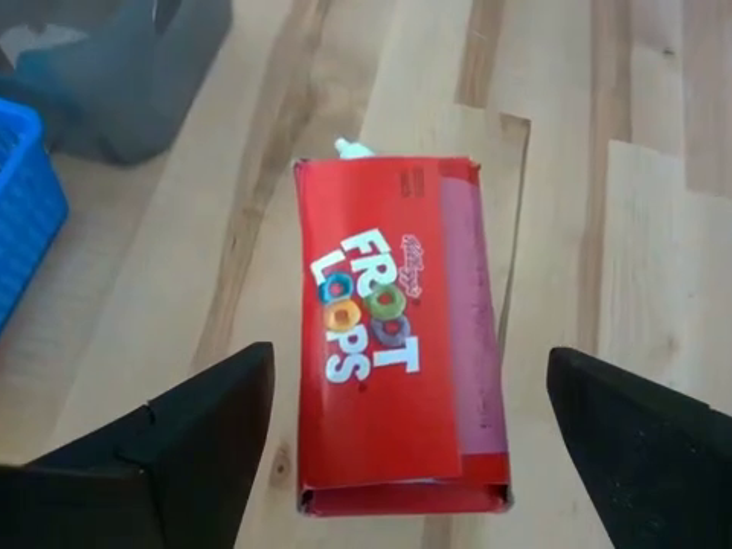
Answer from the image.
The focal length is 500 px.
depth to the upright red cereal box seen at (x=398, y=374) = 9 centimetres
the point at (x=136, y=247) camera distance = 22 centimetres
distance from camera to the point at (x=256, y=307) = 22 centimetres
